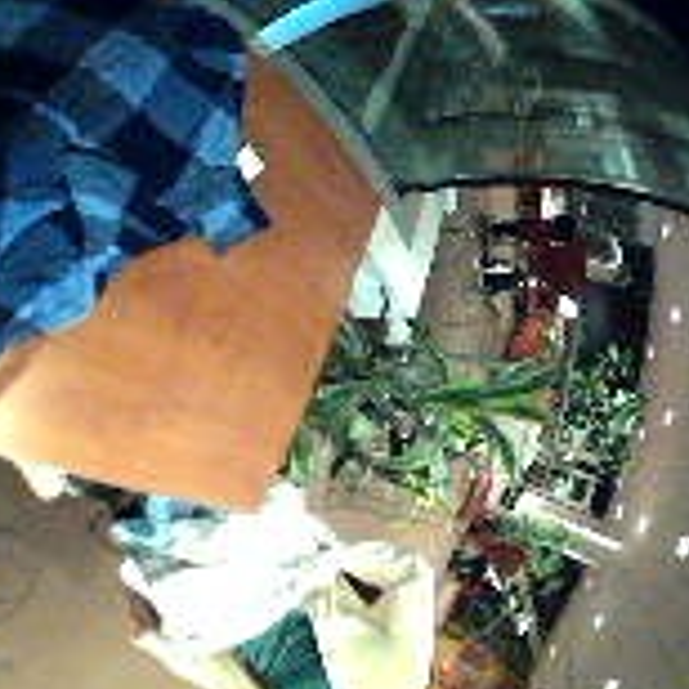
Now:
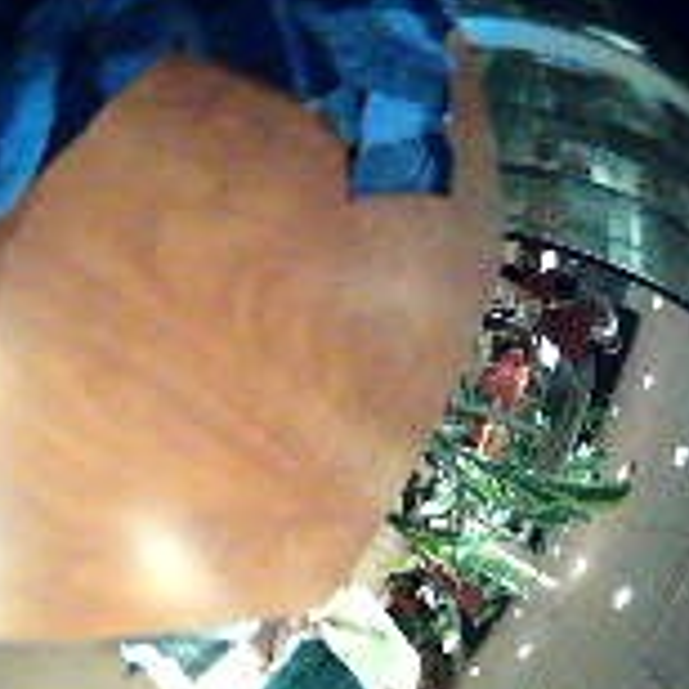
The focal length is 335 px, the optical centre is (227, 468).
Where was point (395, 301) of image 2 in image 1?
[186, 259]
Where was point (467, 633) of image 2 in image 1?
[541, 613]
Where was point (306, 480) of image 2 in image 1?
[147, 375]
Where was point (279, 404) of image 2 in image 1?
[99, 328]
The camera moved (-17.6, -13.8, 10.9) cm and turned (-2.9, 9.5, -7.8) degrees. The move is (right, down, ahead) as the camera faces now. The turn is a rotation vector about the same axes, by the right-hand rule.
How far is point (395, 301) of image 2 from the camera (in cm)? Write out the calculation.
Same point in image 1: (186, 259)
Lens distortion: too large to triangulate
Estimated depth ≈ 19.5 cm
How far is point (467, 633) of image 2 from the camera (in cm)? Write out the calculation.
Same point in image 1: (541, 613)
Lens distortion: too large to triangulate
Estimated depth ≈ 584.3 cm
